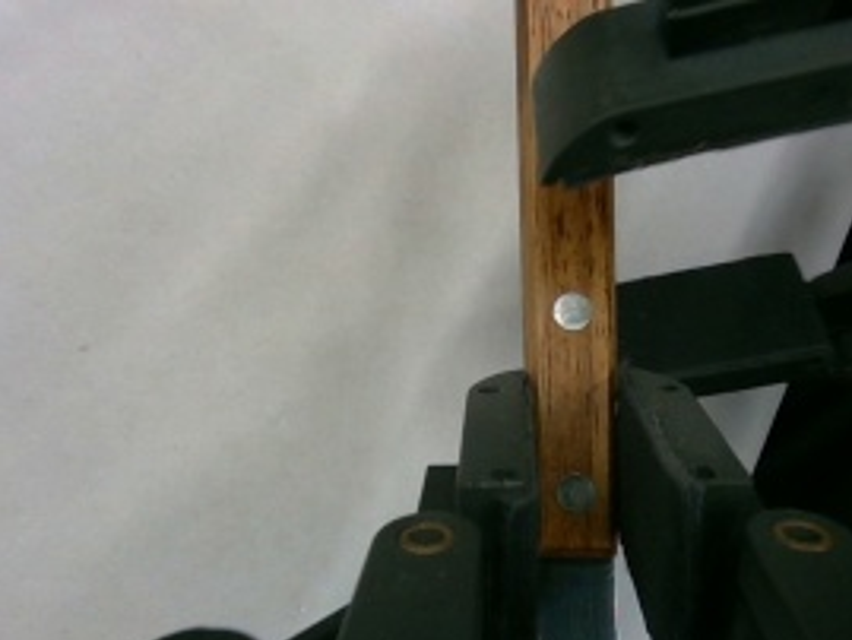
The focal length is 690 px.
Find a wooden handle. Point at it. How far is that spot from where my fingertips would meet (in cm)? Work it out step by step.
Where the fingertips would meet: pixel (574, 426), depth ≈ 11.4 cm
Wooden handle: pixel (565, 213), depth ≈ 9.2 cm
Ahead = object depth - fingertip depth = 9.2 - 11.4 = -2.2 cm
Right of the fingertips ≈ -0.3 cm
Down from the fingertips ≈ -3.0 cm
Straight-line distance = √(ahead² + right² + down²) = √((-2.2)² + (-0.3)² + (-3.0)²) = 3.7 cm
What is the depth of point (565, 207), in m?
0.092
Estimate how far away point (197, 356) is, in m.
0.146
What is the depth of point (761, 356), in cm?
11.9
